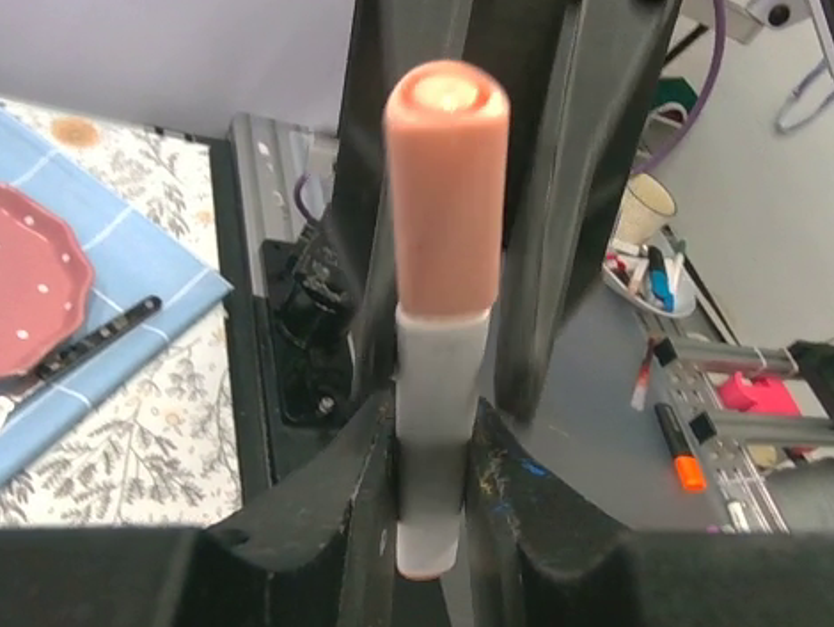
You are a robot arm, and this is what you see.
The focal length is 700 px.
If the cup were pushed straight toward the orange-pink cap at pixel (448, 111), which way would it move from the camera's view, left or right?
Left.
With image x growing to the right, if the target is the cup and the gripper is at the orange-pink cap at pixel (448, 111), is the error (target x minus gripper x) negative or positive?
Positive.
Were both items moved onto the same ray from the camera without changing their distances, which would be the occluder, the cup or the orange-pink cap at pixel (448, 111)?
The orange-pink cap.
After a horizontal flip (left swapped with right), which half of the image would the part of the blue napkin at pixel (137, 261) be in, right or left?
Right.
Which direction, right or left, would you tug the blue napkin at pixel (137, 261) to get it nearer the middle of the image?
Right.
